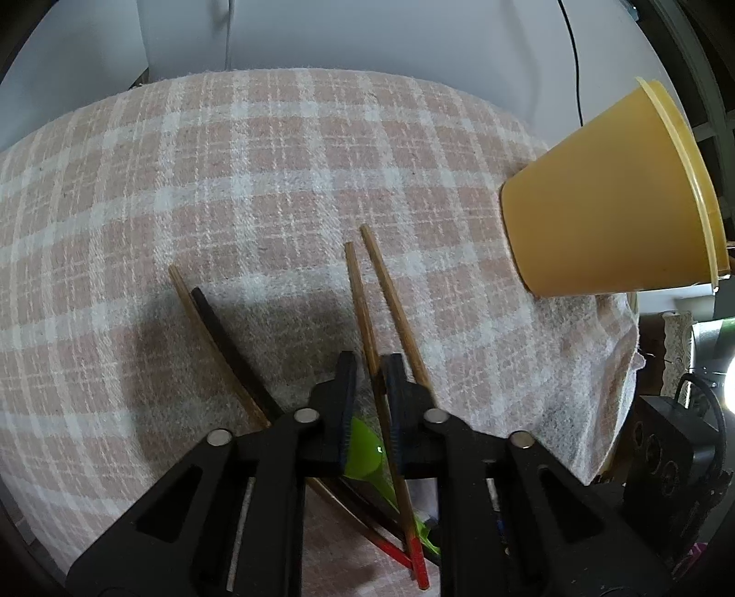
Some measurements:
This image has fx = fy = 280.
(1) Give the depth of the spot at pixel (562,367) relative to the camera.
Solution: 154 mm
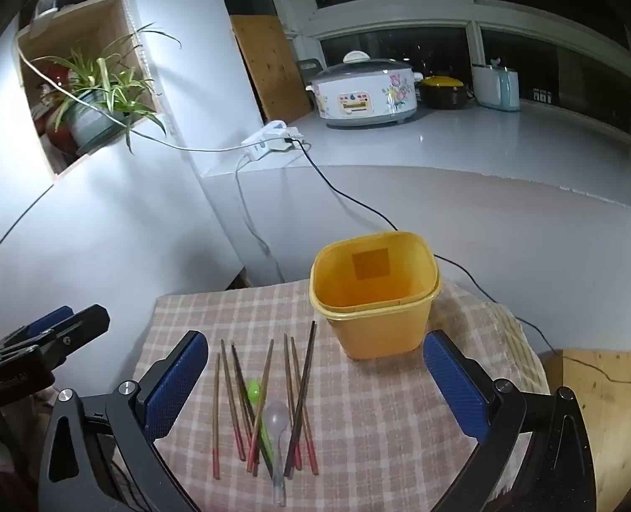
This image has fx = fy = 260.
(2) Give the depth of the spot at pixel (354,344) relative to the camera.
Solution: 306 mm
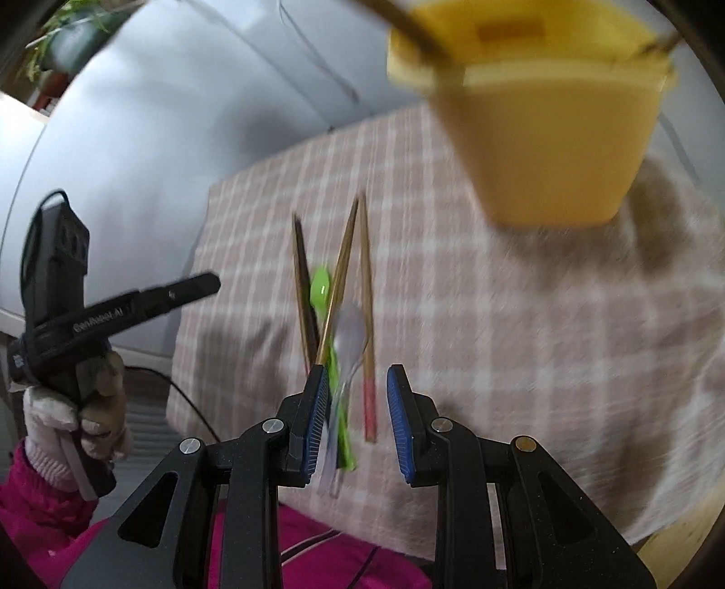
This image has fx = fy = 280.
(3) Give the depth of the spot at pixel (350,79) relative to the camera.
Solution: 368 mm
